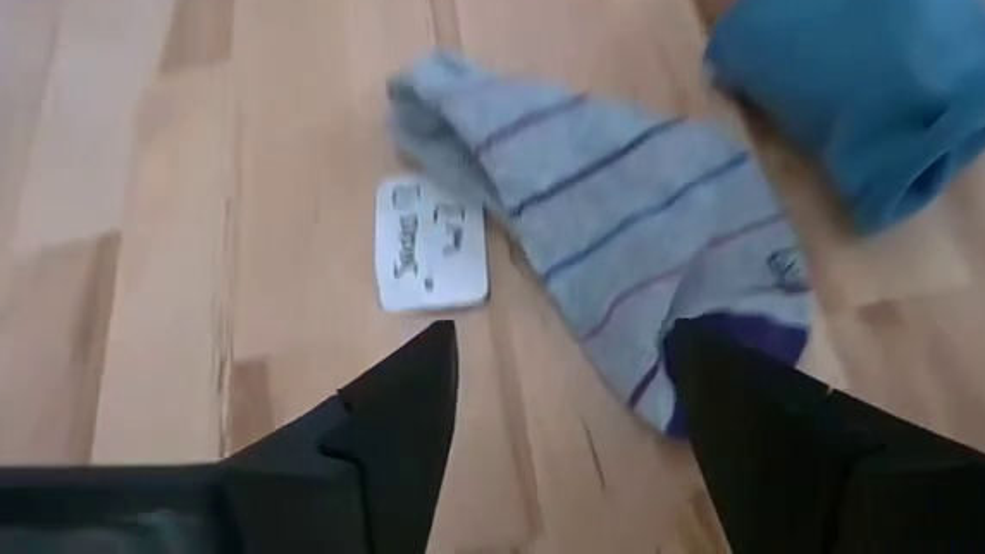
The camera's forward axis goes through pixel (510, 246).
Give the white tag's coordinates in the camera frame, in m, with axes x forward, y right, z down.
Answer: (0.183, -0.029, 0.001)
